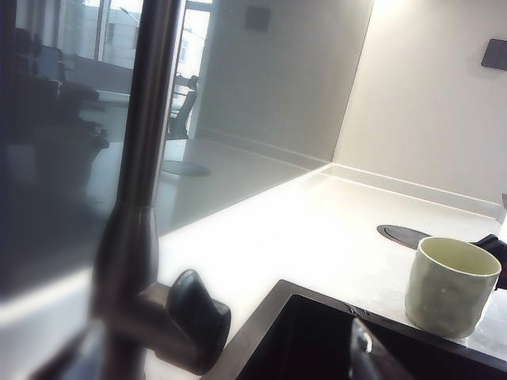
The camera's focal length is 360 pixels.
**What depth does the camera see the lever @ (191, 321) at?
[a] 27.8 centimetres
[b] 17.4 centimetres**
b

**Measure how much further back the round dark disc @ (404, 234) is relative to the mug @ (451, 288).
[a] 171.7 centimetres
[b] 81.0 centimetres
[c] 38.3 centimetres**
c

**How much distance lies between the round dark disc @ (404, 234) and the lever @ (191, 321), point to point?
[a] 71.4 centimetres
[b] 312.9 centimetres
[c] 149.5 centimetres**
a

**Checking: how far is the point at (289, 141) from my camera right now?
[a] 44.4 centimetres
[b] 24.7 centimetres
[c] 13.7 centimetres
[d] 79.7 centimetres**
d

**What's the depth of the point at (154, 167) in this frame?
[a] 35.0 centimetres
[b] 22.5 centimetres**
b

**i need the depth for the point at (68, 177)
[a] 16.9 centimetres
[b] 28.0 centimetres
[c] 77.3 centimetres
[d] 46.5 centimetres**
b

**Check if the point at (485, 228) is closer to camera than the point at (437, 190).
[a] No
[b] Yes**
b

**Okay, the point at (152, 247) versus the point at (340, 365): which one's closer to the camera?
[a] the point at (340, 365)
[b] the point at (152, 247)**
b

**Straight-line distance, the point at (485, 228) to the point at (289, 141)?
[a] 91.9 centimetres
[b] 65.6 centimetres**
b

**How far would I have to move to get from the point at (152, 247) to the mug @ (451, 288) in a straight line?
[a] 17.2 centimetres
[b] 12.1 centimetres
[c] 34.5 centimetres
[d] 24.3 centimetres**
c

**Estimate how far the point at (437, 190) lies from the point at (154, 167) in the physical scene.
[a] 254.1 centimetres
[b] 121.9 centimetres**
b

